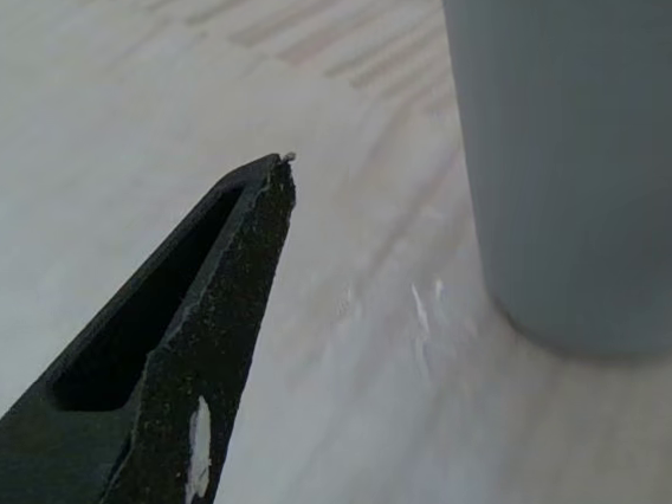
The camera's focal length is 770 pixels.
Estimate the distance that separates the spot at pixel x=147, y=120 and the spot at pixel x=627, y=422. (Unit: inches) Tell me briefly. Just about 6.8 in.
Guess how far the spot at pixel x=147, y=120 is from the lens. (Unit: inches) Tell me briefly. Somewhere near 10.0 in.
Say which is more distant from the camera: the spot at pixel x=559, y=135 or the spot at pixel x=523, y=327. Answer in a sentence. That's the spot at pixel x=523, y=327.
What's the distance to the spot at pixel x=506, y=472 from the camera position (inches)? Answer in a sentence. I'd estimate 5.8 in.
